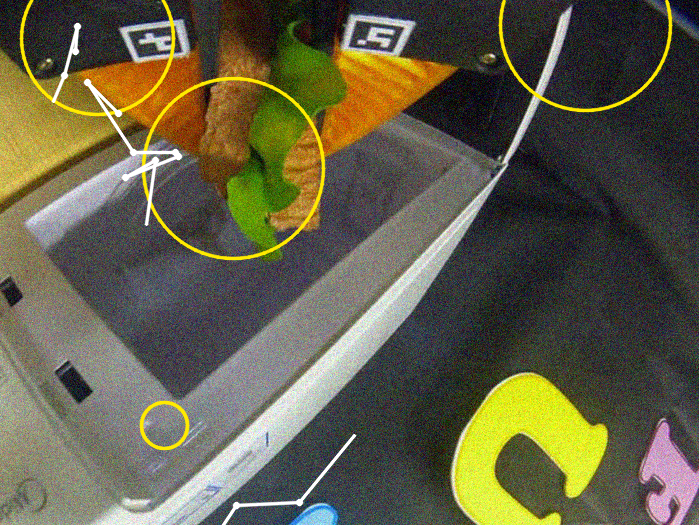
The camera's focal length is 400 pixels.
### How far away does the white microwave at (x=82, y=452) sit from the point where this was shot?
3.7 inches

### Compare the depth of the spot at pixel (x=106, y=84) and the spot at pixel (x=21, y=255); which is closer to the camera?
The spot at pixel (x=106, y=84)

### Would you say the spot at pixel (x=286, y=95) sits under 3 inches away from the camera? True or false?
False

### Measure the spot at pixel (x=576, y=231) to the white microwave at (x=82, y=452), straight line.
38.0 inches

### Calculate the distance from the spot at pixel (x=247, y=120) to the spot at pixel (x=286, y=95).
0.6 inches

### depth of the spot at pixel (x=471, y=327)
24.8 inches

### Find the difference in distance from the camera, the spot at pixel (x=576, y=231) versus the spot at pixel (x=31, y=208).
24.1 inches

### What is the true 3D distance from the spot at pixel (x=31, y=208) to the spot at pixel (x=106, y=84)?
7.5 inches

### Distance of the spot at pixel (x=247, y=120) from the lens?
4.2 inches

